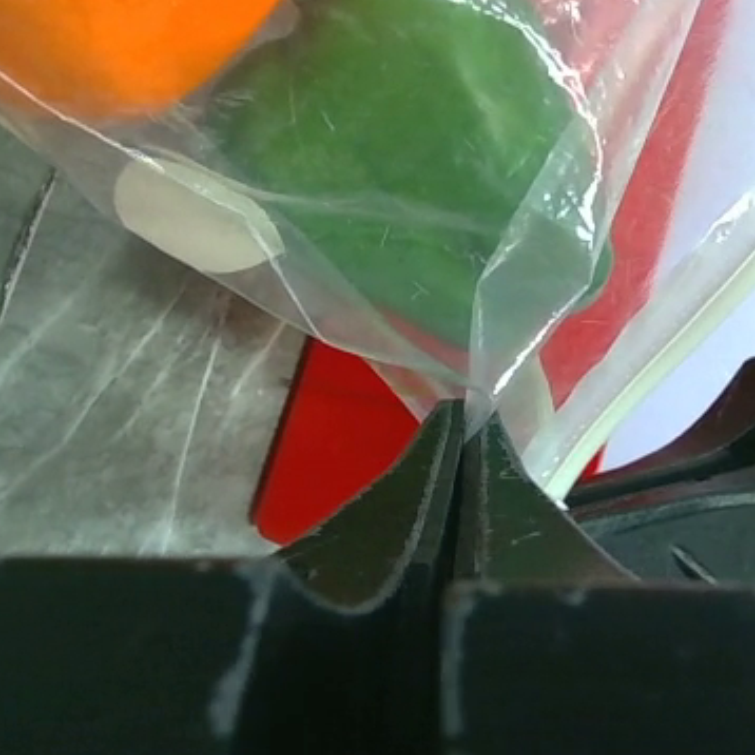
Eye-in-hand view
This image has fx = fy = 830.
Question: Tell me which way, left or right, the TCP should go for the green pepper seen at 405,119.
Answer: left

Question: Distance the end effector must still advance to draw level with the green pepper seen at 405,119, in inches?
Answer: roughly 1.3 in

